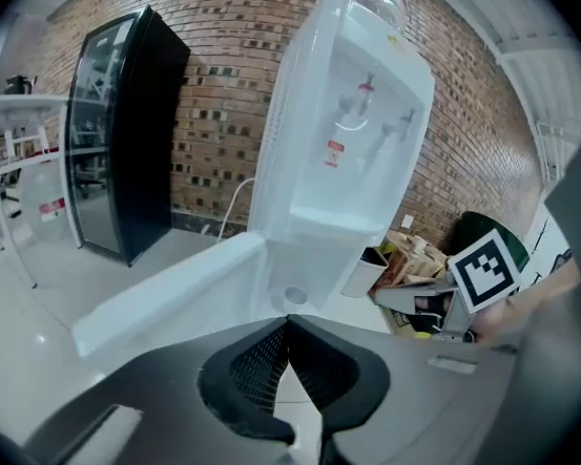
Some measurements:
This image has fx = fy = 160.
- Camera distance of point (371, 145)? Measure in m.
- 0.256 m
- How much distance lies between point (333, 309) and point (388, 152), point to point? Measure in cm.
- 61.0 cm
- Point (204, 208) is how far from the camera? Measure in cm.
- 81.1 cm
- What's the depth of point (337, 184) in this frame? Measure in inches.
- 10.9 in
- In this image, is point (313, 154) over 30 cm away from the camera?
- no
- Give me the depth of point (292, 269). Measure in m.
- 0.392 m
